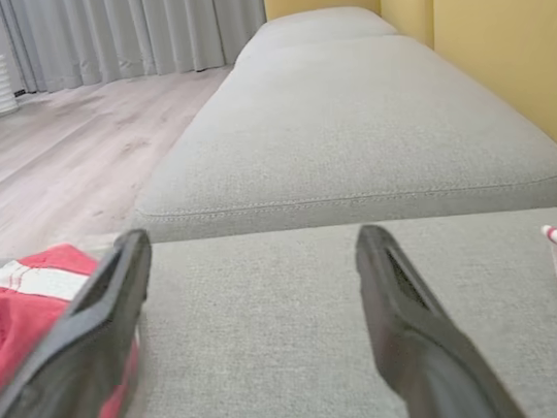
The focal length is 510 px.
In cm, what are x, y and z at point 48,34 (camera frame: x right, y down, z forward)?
(-167.6, -127.6, 358.4)

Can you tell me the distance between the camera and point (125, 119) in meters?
2.521

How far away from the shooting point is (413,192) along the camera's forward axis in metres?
0.562

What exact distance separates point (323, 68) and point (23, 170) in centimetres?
142.8

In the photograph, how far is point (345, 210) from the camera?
1.862 ft

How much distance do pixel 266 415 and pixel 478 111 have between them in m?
0.597

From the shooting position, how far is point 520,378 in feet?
0.811

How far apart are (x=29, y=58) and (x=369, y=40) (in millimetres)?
3201

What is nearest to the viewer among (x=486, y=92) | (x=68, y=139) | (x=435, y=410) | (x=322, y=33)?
(x=435, y=410)

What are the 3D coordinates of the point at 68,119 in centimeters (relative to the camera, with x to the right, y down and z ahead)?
(-115.6, -49.5, 272.0)

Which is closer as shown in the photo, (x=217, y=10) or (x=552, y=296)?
(x=552, y=296)

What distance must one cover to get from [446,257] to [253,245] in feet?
0.494

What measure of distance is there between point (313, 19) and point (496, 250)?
2.073m

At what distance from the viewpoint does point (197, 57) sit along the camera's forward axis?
3.608 meters

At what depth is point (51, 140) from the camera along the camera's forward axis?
7.671ft

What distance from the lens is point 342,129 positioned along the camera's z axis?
67.8 centimetres

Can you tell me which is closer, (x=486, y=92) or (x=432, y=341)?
(x=432, y=341)

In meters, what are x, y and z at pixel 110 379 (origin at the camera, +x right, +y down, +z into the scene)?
(-0.027, 0.028, 0.082)

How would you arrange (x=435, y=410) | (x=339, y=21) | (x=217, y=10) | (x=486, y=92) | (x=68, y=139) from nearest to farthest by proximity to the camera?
(x=435, y=410), (x=486, y=92), (x=339, y=21), (x=68, y=139), (x=217, y=10)

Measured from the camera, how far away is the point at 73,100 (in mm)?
3238

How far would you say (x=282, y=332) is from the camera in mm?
293

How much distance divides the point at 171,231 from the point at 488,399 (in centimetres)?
54.3
